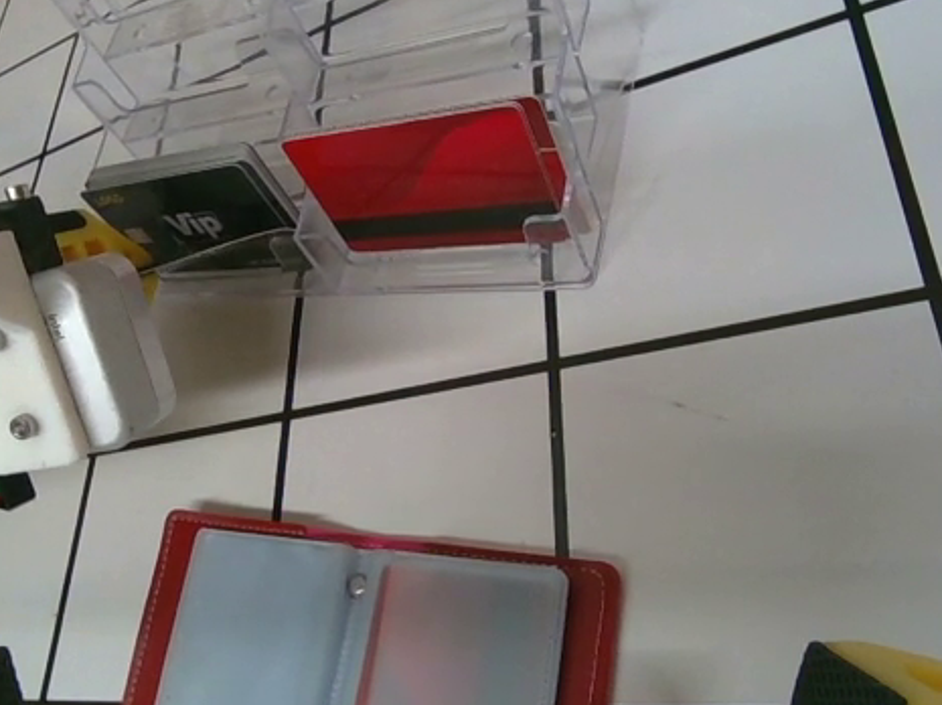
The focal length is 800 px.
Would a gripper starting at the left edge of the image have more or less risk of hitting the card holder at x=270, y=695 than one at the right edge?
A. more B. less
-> A
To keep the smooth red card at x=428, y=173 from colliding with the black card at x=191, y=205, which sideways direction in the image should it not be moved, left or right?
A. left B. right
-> A
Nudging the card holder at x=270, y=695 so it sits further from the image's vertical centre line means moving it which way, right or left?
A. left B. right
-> A
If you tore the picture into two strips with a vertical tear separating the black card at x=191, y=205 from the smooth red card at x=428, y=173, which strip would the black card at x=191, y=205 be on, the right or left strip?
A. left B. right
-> A
